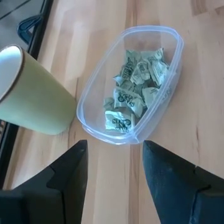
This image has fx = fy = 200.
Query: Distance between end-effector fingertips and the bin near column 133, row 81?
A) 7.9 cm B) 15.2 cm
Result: B) 15.2 cm
